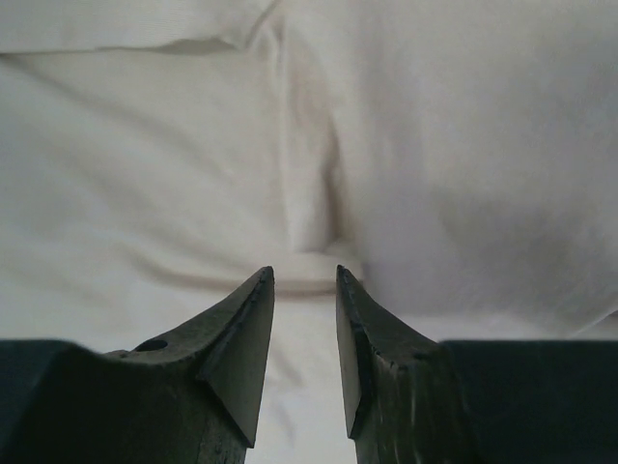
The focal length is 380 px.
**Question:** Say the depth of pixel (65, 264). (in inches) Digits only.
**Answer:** 9.4

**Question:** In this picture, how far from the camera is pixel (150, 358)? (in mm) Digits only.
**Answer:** 63

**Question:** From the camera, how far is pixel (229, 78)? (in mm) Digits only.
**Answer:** 165

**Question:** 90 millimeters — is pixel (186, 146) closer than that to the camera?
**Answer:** No.

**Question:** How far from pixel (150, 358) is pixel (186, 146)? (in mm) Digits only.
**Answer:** 140

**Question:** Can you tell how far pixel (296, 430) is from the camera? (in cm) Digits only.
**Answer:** 24.4

